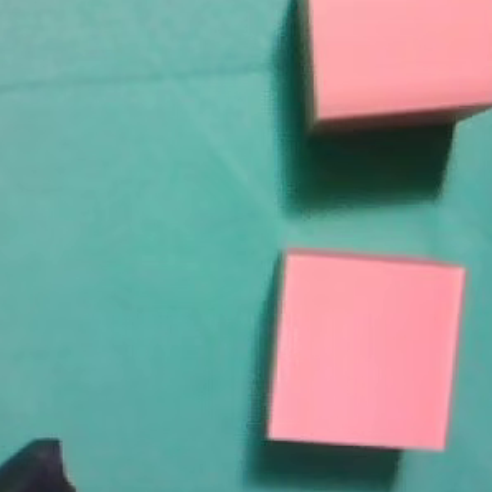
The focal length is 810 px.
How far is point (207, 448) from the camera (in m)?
0.165
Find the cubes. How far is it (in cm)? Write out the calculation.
Position in the image: (364, 349)
Edge pixels: (357, 446), (373, 257)
Apparent size = sqrt((373 - 357)^2 + (446 - 257)^2) = 190 px
Actual size ≈ 3.2 cm
Depth = focal length * actual size / apparent size = 810 * 3.2 / 190 = 13.6 cm
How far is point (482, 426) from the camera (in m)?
0.167
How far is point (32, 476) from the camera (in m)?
0.101
